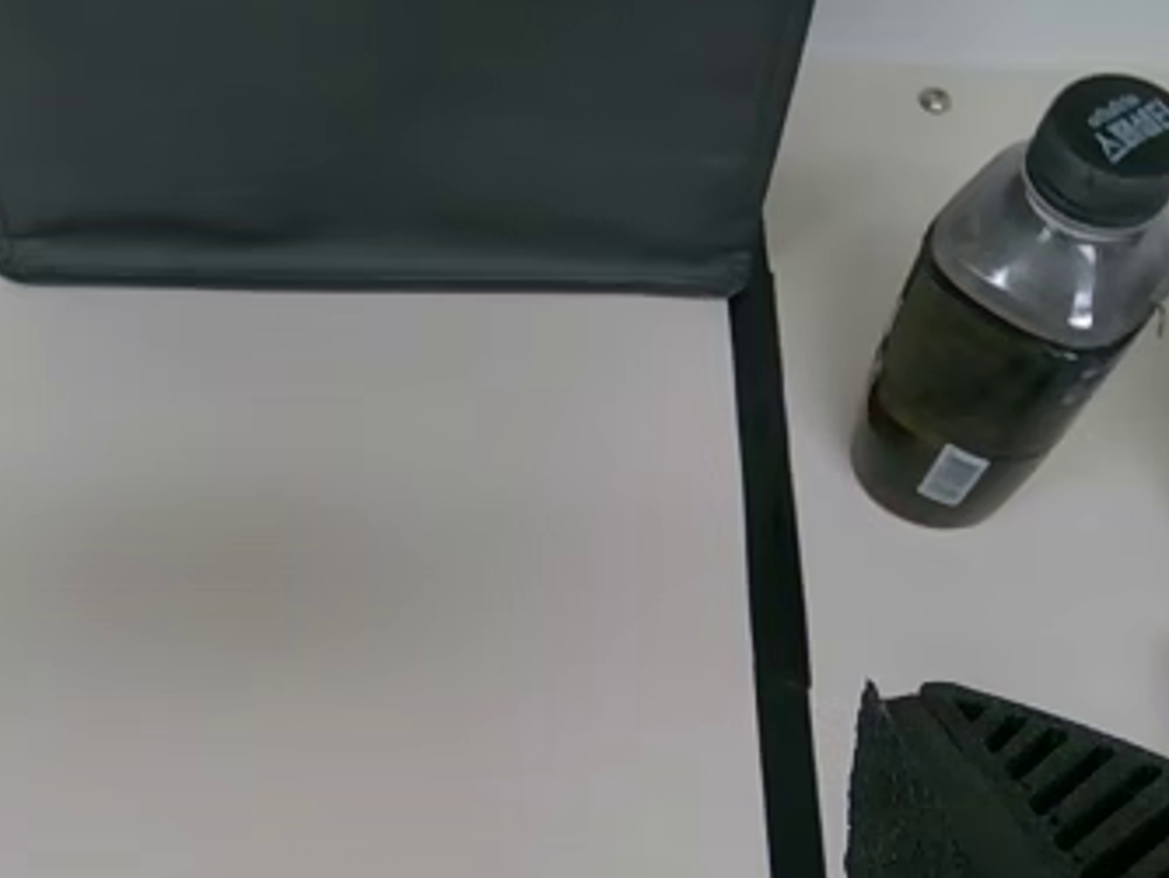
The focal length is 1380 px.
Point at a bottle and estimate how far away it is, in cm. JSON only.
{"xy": [1048, 264], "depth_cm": 39.3}
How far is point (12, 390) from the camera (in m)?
0.524
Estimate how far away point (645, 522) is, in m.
0.506
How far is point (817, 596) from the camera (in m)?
0.495
